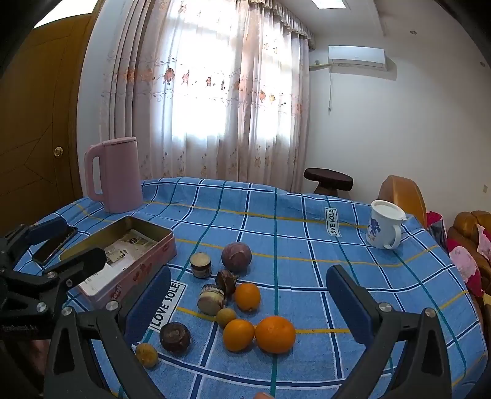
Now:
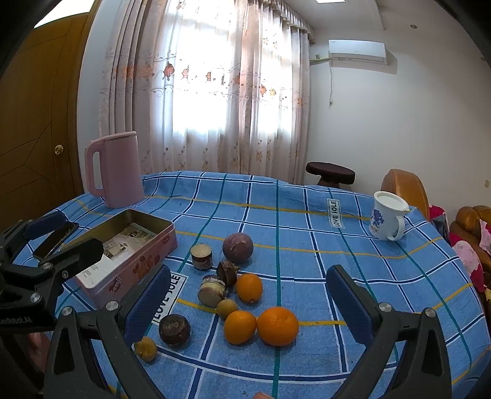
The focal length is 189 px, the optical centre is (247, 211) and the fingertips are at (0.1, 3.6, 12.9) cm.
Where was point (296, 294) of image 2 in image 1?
[294, 303]
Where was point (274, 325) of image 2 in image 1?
[272, 333]
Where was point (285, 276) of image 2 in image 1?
[282, 285]
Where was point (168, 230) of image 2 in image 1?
[168, 238]
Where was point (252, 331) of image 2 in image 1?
[250, 339]
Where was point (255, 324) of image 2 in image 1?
[253, 332]
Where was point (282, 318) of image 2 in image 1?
[280, 326]
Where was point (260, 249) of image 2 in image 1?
[259, 258]
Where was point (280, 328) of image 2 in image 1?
[277, 336]
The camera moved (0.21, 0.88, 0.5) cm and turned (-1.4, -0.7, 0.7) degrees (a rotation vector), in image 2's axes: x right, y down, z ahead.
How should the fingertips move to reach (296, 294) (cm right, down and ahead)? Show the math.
Same point in image 1: (294, 303)
Lens distortion: too large to triangulate
Estimated depth ≈ 24.6 cm
Right of the camera ≈ 7.1 cm
Down from the camera ≈ 11.9 cm
Offset = (right, down, depth) - fingertips = (7.1, 11.9, 24.6) - (0.1, 3.6, 12.9) = (7.0, 8.3, 11.7) cm
Between the fingers? no
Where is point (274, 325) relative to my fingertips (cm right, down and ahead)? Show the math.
Same point in image 1: (272, 333)
Lens distortion: too large to triangulate
Estimated depth ≈ 16.8 cm
Right of the camera ≈ 2.8 cm
Down from the camera ≈ 11.8 cm
Offset = (right, down, depth) - fingertips = (2.8, 11.8, 16.8) - (0.1, 3.6, 12.9) = (2.7, 8.2, 3.9) cm
Between the fingers? no
